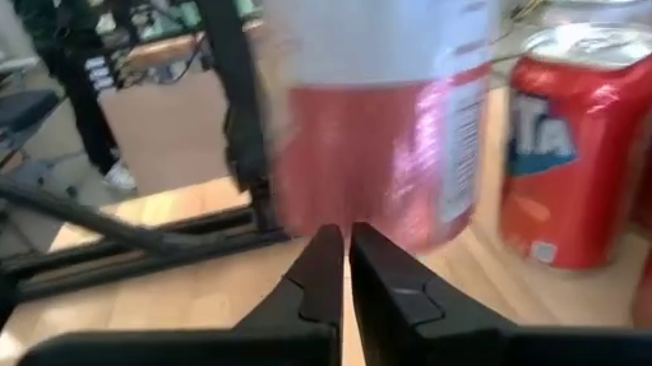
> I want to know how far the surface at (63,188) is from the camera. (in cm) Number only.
256.1
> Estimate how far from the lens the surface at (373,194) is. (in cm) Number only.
12.9
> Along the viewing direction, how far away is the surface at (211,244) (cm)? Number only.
51.3
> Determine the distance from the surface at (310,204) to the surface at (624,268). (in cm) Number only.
19.8
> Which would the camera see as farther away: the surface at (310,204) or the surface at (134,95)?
surface at (134,95)
